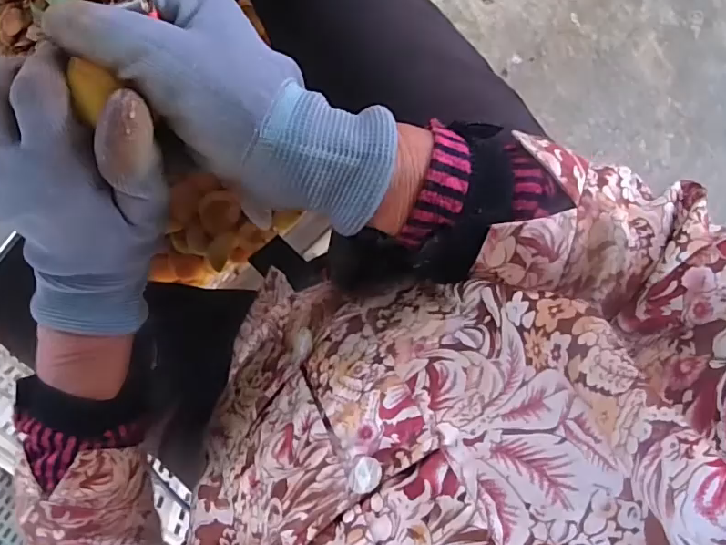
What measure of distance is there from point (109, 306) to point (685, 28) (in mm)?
889

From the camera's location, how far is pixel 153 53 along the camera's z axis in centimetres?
16.4

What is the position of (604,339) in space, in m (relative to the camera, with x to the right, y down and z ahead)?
(0.070, 0.020, 0.152)

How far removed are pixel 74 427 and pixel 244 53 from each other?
19.6 cm

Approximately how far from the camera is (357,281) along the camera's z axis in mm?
270

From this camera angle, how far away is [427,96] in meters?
0.350

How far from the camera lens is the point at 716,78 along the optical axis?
29.37 inches

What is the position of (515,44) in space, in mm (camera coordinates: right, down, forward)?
(225, -304, 717)

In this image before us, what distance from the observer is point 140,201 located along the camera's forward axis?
0.201 meters

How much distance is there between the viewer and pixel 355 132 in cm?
19.4

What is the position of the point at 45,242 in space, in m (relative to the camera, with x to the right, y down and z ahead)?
(-0.131, -0.011, 0.207)

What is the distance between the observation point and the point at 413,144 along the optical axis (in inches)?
7.95

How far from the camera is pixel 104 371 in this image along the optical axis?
9.83 inches

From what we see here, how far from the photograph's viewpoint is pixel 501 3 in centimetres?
70.0
